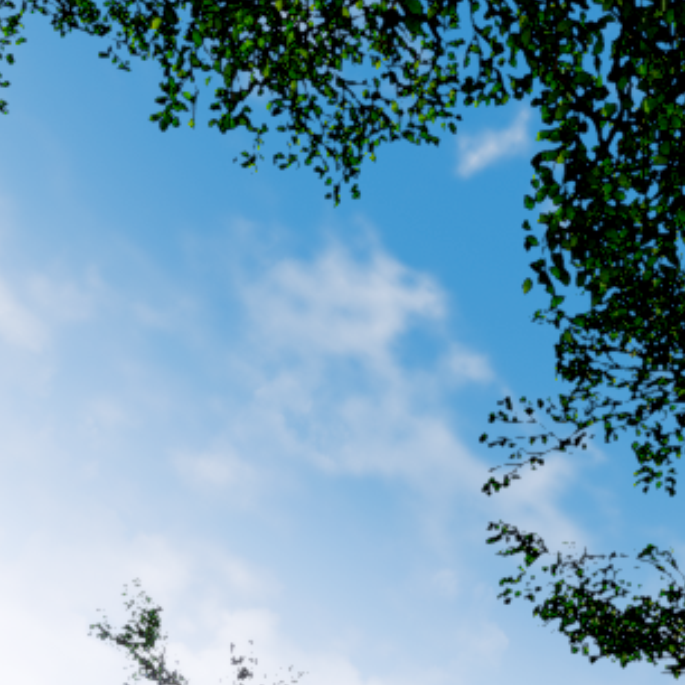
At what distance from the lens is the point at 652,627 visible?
1164 centimetres

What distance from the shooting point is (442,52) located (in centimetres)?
1411

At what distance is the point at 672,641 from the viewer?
11038 mm

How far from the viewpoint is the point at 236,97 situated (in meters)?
15.1

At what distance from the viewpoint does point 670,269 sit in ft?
26.6

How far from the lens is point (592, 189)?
8.13 metres

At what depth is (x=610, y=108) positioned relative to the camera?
305 inches
